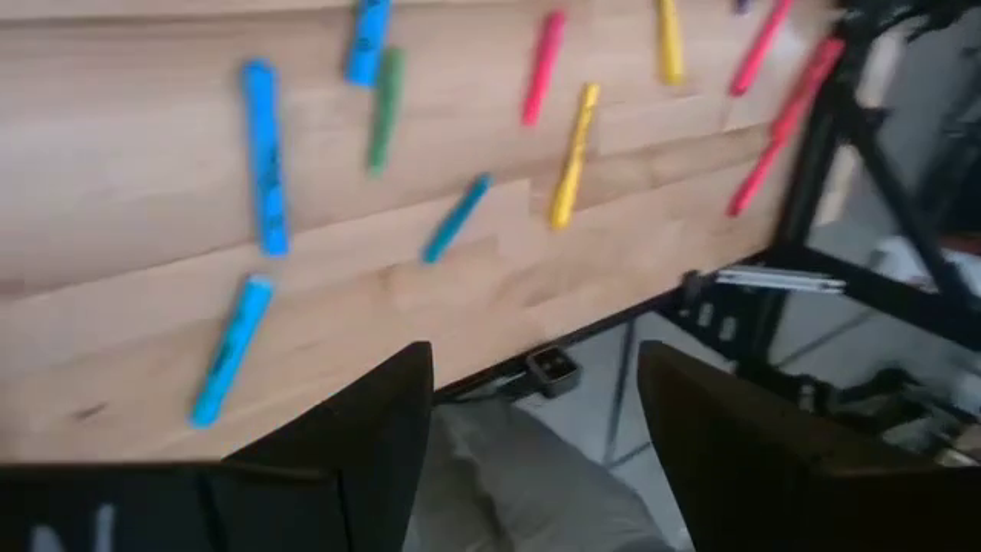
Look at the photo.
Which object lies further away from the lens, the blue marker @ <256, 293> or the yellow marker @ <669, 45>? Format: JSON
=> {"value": "yellow marker"}
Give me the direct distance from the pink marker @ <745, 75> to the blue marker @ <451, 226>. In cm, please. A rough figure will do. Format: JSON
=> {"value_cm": 37}
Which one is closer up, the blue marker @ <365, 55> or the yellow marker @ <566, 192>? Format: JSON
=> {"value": "blue marker"}
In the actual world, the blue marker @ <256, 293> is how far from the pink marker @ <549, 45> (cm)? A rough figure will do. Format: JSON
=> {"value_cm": 29}
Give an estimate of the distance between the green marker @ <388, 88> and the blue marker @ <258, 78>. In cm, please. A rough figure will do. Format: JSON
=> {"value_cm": 8}
